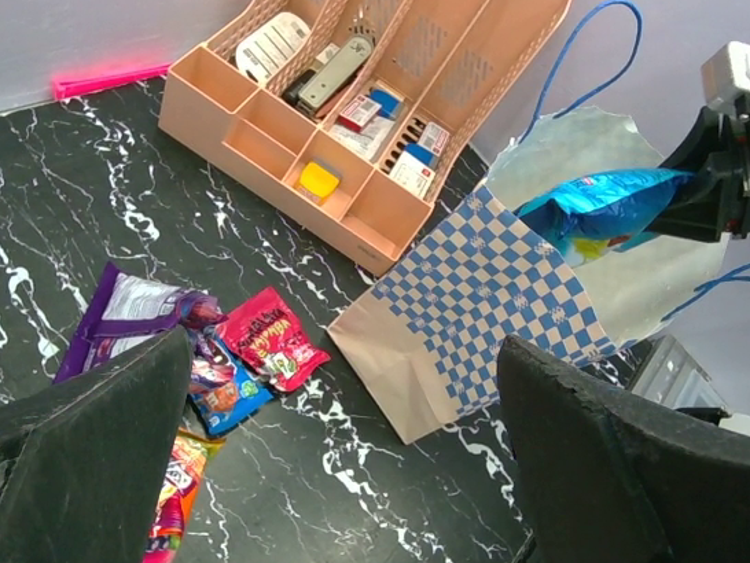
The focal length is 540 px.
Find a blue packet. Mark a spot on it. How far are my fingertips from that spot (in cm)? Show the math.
Where the fingertips would meet: pixel (340, 345), depth: about 14.9 cm
Blue packet: pixel (599, 212), depth: about 40.1 cm
Ahead = object depth - fingertip depth = 40.1 - 14.9 = 25.2 cm
Right of the fingertips: about 19.1 cm
Down from the fingertips: about -6.7 cm
Total distance = sqrt(ahead^2 + right^2 + down^2) = sqrt(25.2^2 + 19.1^2 + (-6.7)^2) = 32.3 cm
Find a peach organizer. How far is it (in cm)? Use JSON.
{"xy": [459, 15], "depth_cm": 71.2}
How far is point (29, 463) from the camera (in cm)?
7.5
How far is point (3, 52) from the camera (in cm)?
53.3
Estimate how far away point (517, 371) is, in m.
0.13
